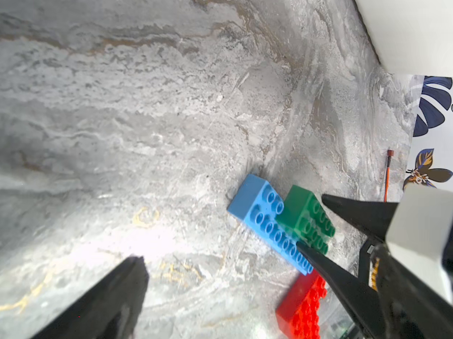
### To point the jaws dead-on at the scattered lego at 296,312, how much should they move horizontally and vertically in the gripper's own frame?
Move the gripper 3.6 centimeters right and 17.5 centimeters down.

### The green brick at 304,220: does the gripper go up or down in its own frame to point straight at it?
For pointing at the green brick at 304,220, the required vertical shift in the end effector's frame is down.

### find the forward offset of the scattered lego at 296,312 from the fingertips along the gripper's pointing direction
Approximately 8.2 centimeters.

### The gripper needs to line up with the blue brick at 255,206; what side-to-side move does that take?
0.4 centimeters left, roughly.

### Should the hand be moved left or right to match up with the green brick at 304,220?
It's right for the green brick at 304,220.

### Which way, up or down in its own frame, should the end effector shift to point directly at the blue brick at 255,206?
In the gripper frame, pointing straight at the blue brick at 255,206 requires the gripper to move down.

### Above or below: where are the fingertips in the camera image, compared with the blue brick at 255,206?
In the camera image, the fingertips are below the blue brick at 255,206.

